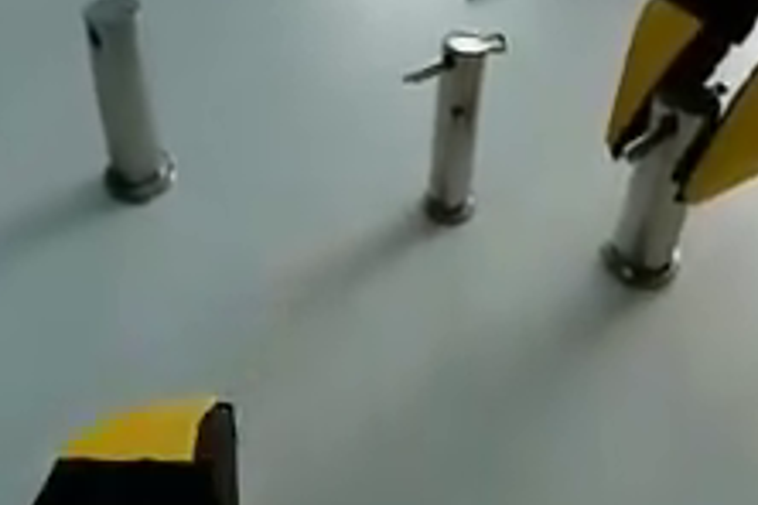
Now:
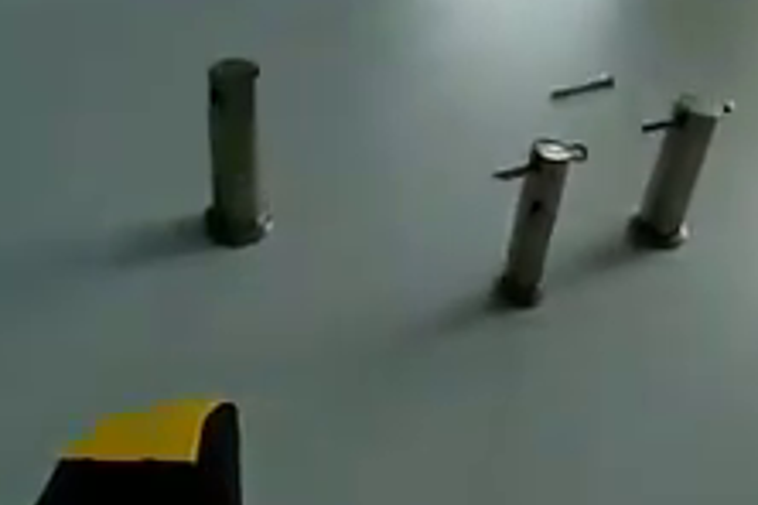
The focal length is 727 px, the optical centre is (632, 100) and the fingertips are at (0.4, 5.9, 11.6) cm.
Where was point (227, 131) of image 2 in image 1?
[110, 75]
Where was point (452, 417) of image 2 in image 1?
[390, 358]
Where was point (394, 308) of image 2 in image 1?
[313, 244]
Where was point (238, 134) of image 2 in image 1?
[122, 77]
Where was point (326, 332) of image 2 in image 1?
[244, 281]
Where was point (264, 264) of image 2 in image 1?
[170, 216]
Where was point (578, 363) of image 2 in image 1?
[520, 280]
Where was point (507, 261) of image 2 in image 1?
[430, 174]
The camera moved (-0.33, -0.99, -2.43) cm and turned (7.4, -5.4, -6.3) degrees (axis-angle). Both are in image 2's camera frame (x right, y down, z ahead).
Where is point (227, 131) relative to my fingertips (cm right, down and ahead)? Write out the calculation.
Match in image 1: (110, 75)
Lens distortion: too large to triangulate
Depth by eye ≈ 21.5 cm
Right of the camera ≈ -13.5 cm
Down from the camera ≈ 1.0 cm
From the fingertips = (right, down, depth) − fingertips = (-13.5, 1.0, 21.5) − (0.4, 5.9, 11.6) = (-13.9, -4.9, 9.9) cm
Is that point where the fingertips would close? no
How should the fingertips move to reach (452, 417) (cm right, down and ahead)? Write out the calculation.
Match in image 1: (390, 358)
Lens distortion: too large to triangulate
Depth by eye ≈ 20.0 cm
Right of the camera ≈ -5.5 cm
Down from the camera ≈ 9.6 cm
From the fingertips = (right, down, depth) − fingertips = (-5.5, 9.6, 20.0) − (0.4, 5.9, 11.6) = (-5.9, 3.7, 8.4) cm
Is that point where the fingertips would close? no
